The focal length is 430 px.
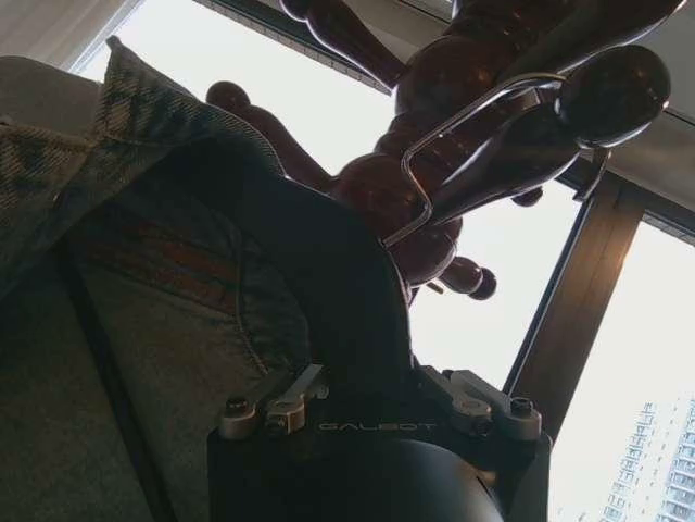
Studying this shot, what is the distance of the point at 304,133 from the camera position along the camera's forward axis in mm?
1244

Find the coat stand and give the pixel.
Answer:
(434, 185)
